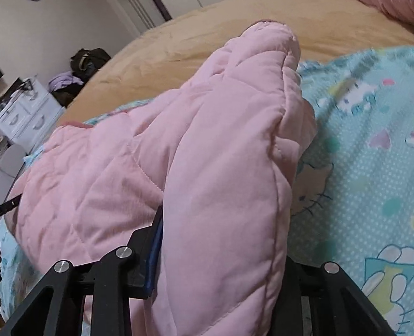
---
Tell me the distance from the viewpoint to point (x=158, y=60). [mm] Somewhere near 653 mm.
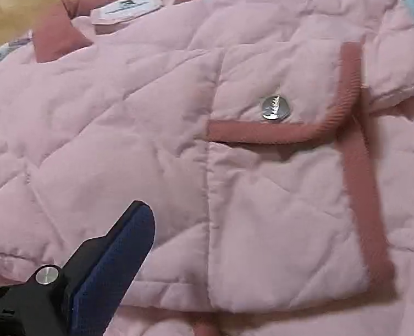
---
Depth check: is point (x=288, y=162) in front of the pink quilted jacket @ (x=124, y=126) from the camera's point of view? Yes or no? yes
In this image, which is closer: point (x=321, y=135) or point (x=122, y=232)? Point (x=122, y=232) is closer to the camera.
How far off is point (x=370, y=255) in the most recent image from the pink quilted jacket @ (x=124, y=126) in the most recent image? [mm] Somewhere around 137 mm.
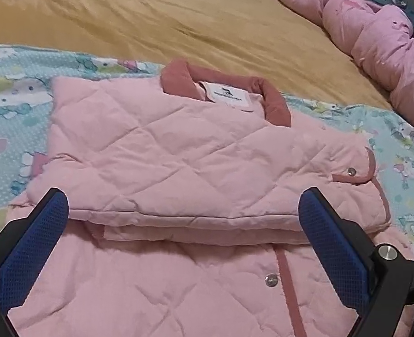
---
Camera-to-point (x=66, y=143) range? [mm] It's roughly 272 mm from the lens.
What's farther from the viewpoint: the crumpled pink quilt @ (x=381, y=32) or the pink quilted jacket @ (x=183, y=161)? The more distant is the crumpled pink quilt.
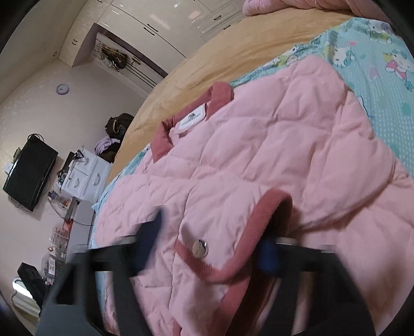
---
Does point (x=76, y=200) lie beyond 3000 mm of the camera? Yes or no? no
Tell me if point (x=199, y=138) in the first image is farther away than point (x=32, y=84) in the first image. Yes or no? no
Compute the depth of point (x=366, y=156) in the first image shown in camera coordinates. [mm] 176 mm or so.
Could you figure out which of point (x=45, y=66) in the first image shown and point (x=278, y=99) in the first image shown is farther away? Point (x=45, y=66) in the first image shown is farther.
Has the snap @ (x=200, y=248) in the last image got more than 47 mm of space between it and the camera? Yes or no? yes
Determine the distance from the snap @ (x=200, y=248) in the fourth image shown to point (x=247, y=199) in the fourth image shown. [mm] roughly 49 mm
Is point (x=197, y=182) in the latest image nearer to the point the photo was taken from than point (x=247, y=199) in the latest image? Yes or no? no
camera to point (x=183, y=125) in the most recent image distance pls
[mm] It's about 356 mm away.
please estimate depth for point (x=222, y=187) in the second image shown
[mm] 154 mm or so.
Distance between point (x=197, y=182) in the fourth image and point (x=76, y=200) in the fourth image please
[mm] Roughly 1690 mm in a straight line.
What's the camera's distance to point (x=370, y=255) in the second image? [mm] 121 mm, roughly.
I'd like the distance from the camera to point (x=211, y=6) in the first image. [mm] I'd say 1110 mm.
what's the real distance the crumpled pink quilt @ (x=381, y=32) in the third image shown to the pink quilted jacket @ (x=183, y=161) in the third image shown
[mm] About 941 mm, straight-line.
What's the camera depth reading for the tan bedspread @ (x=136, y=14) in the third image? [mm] About 631 mm.
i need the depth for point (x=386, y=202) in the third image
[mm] 346 mm.
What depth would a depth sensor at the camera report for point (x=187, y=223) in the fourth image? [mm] About 123 mm.
